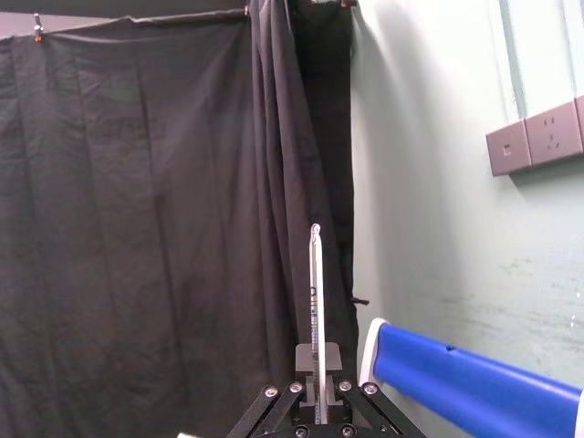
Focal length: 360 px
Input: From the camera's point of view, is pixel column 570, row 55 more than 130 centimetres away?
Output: nope
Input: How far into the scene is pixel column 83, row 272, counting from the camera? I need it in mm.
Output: around 1102 millimetres
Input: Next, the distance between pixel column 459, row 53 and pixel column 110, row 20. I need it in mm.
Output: around 1076 millimetres
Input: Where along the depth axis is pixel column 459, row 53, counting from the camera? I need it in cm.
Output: around 81.2 centimetres
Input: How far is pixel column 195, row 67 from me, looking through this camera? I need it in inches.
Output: around 46.1 inches
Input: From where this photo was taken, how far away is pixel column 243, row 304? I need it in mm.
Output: around 1094 millimetres
